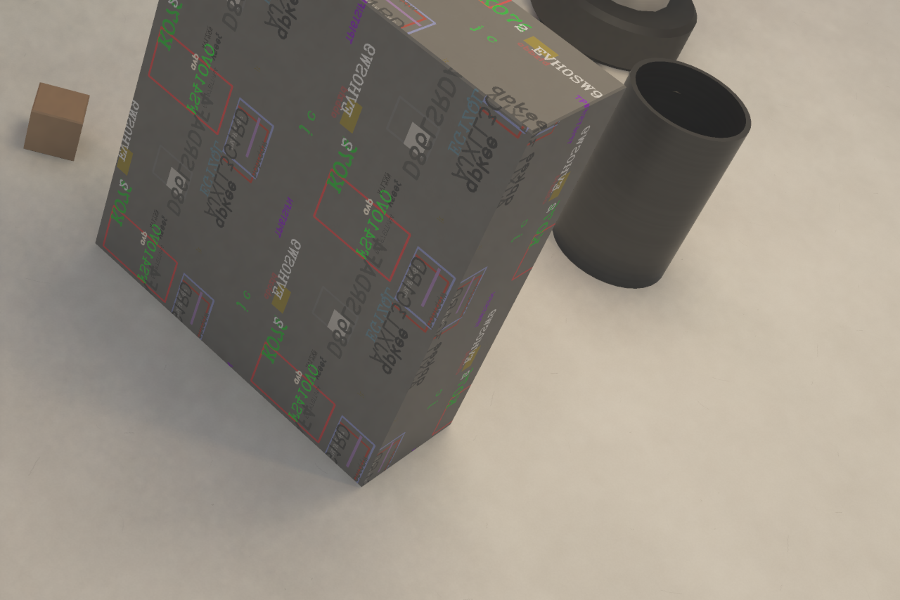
Does the camera see the block at column 56, row 121 from a shorter distance than the box at column 350, row 197?
a) Yes
b) No
Answer: b
please estimate depth for the mug at column 651, row 173
a) 540 mm
b) 762 mm
Answer: b
Of the surface at column 757, row 113 and the surface at column 697, row 124, which sits deeper in the scene?
a) the surface at column 697, row 124
b) the surface at column 757, row 113
Answer: b
How far does the surface at column 82, row 101 lie from the point of view of this shot?
a) 160 mm
b) 438 mm
c) 265 mm
d) 725 mm
Answer: d
Could you work out the distance between the block at column 56, row 121 and the surface at column 651, row 332?
a) 578 mm
b) 321 mm
Answer: b
Need depth of the surface at column 400, row 412 from the camera.
a) 613 mm
b) 1008 mm
Answer: a
